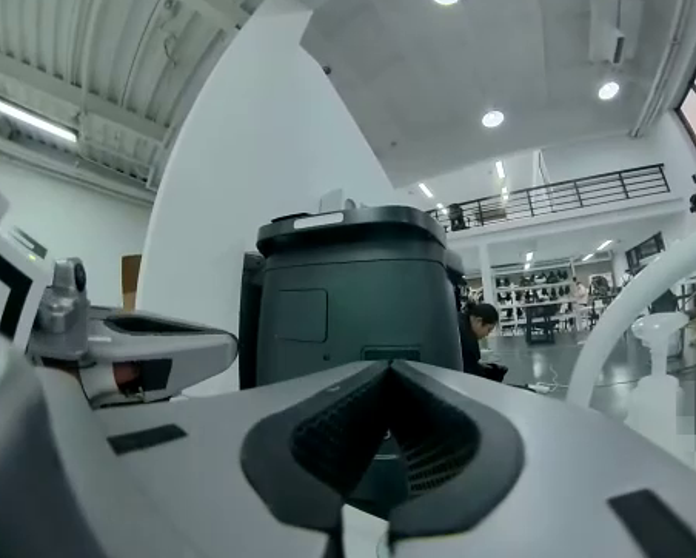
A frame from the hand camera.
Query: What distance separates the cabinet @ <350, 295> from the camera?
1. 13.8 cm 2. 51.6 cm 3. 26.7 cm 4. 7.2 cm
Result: 2
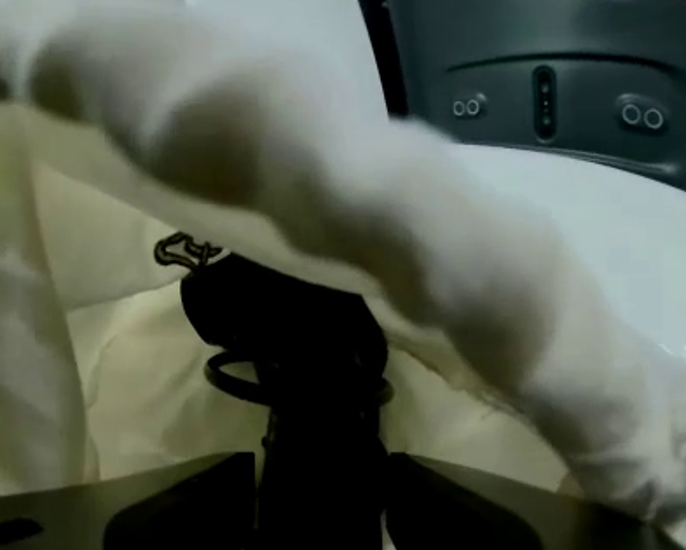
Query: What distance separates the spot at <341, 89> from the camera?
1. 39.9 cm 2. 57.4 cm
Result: 1
